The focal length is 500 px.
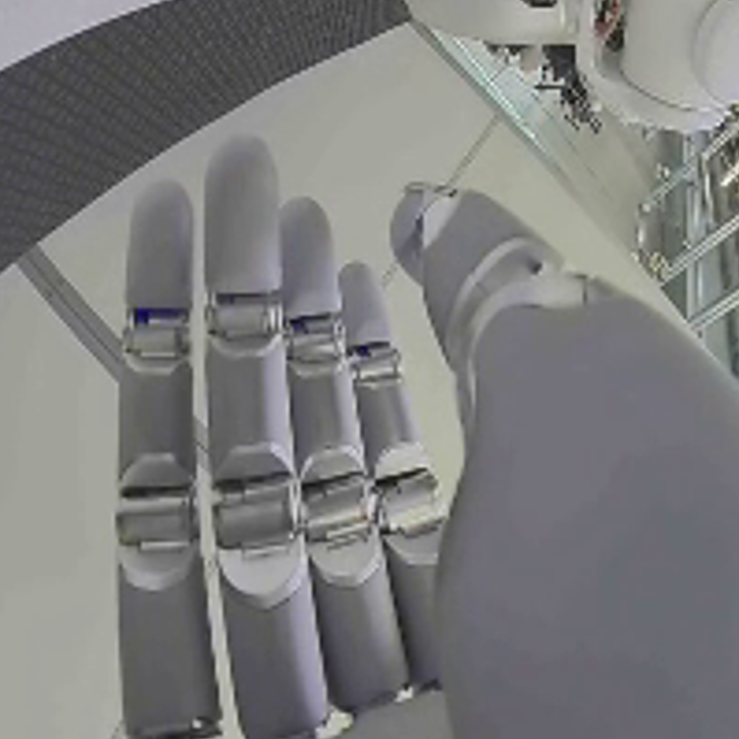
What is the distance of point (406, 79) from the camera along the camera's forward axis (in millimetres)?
1306

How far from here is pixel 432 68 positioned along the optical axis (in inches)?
51.98

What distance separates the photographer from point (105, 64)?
252mm

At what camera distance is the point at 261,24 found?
1.196 ft

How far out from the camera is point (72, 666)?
2.966 feet

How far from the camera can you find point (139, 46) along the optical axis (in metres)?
0.27

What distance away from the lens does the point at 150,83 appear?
303 millimetres

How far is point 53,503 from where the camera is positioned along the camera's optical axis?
98.7 centimetres

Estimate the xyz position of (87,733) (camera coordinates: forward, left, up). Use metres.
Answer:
(0.872, 0.612, -0.572)

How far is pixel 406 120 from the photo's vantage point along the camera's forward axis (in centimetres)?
128.8

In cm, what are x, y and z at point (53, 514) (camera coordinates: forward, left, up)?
(98.2, 68.9, -23.5)

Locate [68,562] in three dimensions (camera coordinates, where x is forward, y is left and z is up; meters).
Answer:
(0.967, 0.653, -0.311)
